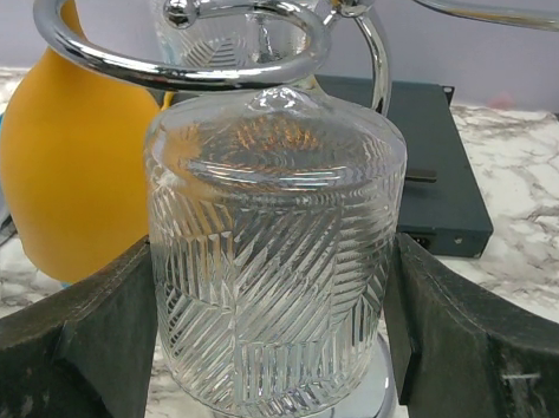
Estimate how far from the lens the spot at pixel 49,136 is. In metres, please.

0.182

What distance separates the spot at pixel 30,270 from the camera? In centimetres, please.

45.1

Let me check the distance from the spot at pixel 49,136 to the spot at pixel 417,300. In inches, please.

5.9

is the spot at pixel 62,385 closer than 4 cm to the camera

No

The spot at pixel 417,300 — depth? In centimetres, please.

11.5

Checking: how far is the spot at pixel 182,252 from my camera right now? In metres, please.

0.108

